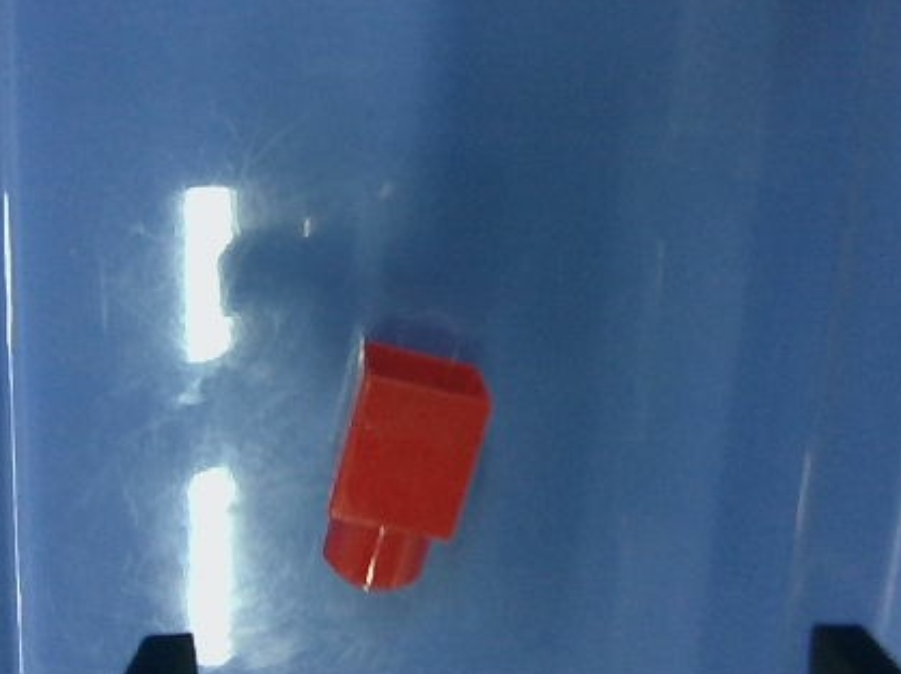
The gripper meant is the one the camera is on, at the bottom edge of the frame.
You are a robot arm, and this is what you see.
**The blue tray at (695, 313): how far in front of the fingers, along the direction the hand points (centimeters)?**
10

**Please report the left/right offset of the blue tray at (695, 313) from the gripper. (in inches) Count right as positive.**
+2

